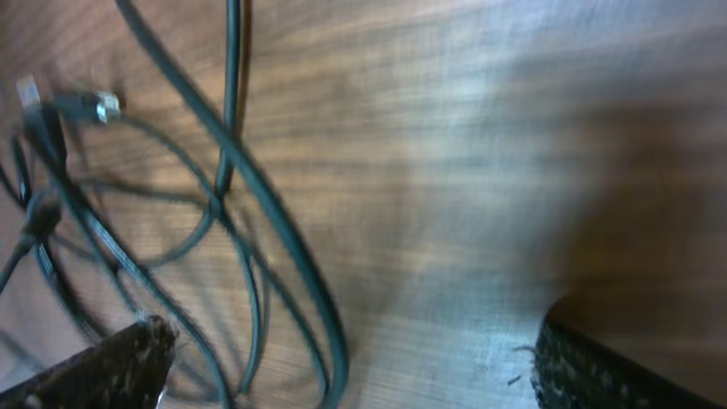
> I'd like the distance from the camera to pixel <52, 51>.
168 millimeters
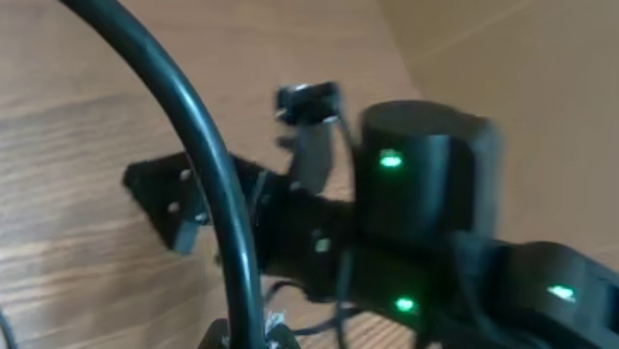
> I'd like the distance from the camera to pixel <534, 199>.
911 millimeters
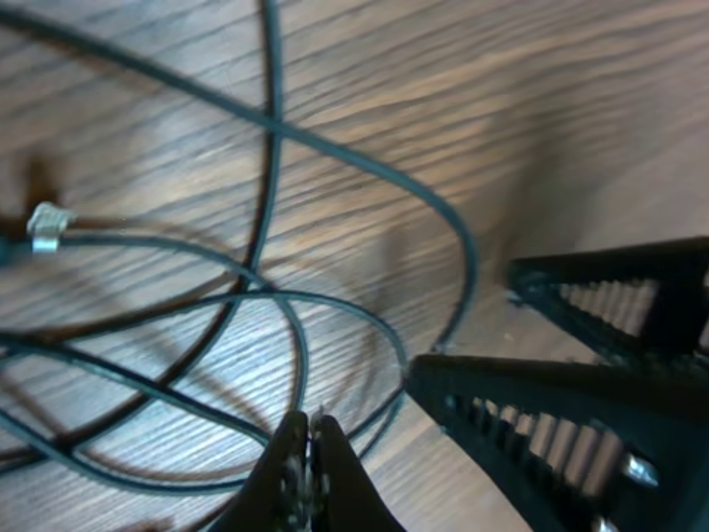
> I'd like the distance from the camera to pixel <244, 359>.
185 millimeters
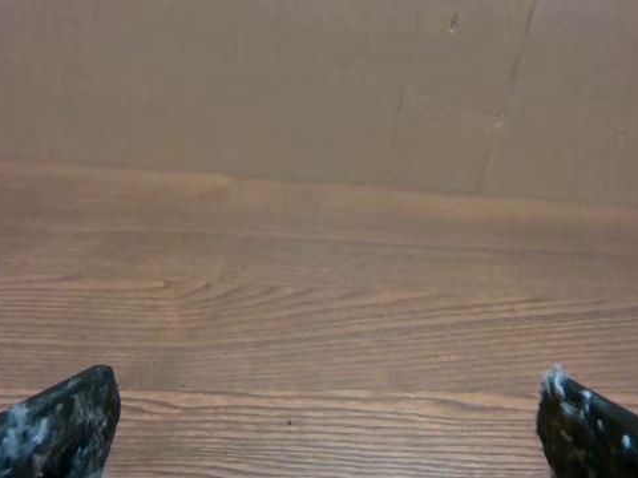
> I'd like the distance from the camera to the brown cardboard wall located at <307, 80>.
551 millimeters
